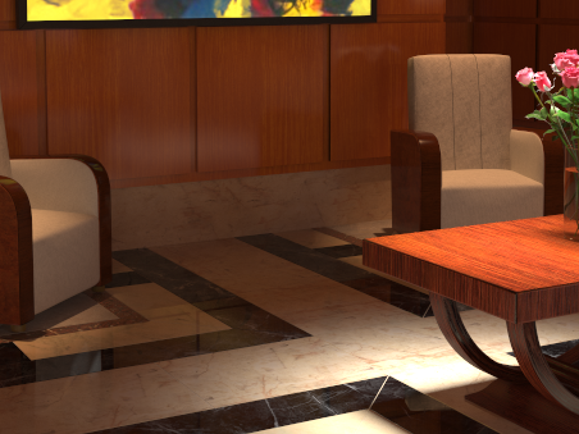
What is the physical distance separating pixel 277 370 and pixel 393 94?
275cm

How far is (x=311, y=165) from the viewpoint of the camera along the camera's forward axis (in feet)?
20.4

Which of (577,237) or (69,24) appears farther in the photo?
(69,24)

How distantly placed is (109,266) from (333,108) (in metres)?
1.79

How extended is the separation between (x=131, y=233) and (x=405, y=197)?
4.60ft

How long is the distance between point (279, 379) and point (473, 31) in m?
6.01

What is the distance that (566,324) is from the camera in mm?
4542

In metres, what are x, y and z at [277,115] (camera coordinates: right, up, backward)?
(-0.06, 0.54, -6.03)

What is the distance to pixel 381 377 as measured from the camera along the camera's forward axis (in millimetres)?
3933

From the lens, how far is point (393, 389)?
12.5ft

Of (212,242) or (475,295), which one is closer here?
(475,295)

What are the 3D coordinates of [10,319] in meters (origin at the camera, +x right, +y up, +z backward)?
(-1.06, -0.39, -4.34)

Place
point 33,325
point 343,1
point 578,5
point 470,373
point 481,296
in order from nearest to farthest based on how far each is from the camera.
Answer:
point 481,296 < point 470,373 < point 33,325 < point 343,1 < point 578,5

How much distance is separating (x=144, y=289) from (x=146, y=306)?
27 centimetres

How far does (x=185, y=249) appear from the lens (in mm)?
5802

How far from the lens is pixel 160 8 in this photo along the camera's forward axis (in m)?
5.53

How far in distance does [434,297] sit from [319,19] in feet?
9.15

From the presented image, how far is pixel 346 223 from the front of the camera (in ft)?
21.0

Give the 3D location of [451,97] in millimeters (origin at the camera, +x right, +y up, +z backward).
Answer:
(845, 622, -5916)

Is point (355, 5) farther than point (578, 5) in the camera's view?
No

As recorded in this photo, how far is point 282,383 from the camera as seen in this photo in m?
3.86

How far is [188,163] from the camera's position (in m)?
5.83

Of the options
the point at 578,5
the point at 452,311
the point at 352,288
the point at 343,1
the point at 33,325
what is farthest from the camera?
the point at 578,5
